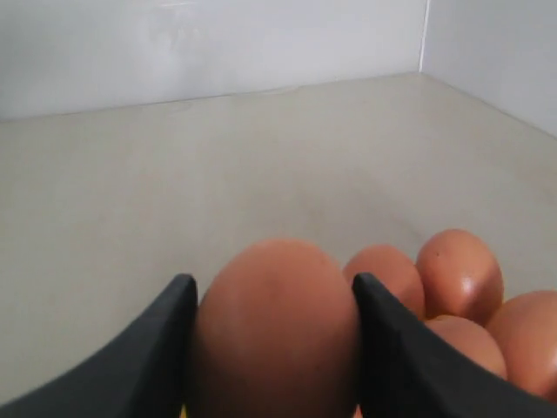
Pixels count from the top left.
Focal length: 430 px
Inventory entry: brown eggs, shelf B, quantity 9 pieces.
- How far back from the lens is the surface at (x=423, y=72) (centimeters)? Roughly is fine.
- 75 cm
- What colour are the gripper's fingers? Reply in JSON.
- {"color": "black"}
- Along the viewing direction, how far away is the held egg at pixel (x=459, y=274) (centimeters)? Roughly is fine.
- 21 cm
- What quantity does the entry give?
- The entry gives a quantity of 9 pieces.
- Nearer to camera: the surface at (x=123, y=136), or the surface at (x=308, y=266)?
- the surface at (x=308, y=266)
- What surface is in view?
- It is a plain, light greyish-beige flat surface with a pale wall behind it.
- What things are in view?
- Several brown eggs and two dark gripper fingers are in view.
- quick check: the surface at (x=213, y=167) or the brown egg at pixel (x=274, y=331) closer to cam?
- the brown egg at pixel (x=274, y=331)
